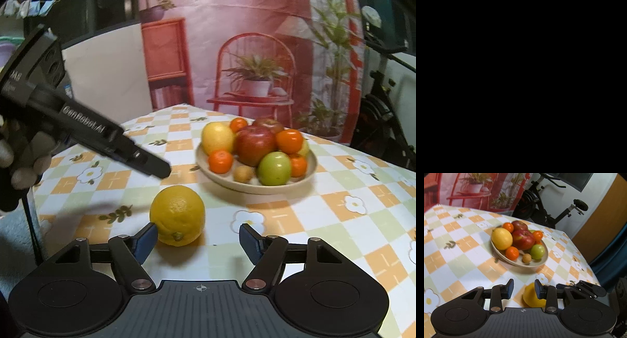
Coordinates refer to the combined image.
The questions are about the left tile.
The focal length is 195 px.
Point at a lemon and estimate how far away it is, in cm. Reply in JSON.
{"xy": [177, 215], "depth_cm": 13.8}
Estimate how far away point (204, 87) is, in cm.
85.1
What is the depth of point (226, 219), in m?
0.217
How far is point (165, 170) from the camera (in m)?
0.179
